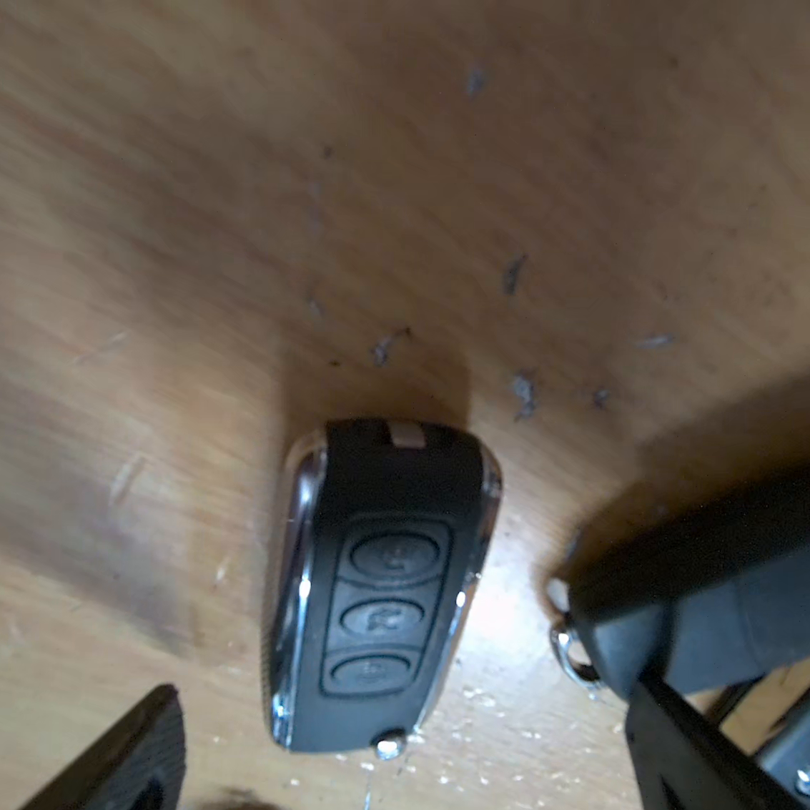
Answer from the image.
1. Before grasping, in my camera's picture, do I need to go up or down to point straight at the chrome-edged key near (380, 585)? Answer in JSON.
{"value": "up"}
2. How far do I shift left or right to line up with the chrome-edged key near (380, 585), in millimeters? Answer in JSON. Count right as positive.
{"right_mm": -3}
